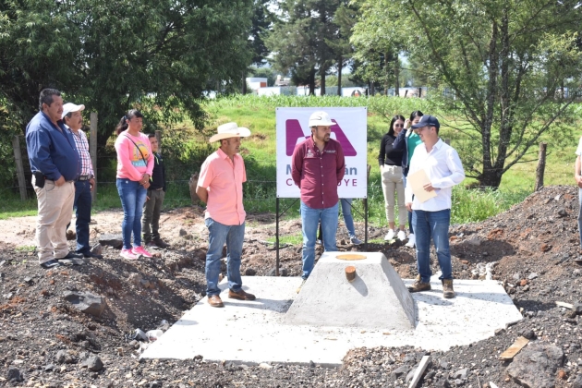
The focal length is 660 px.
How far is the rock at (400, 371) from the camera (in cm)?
492.6
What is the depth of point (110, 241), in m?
9.31
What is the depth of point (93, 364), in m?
5.27
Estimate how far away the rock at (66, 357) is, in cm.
540.2
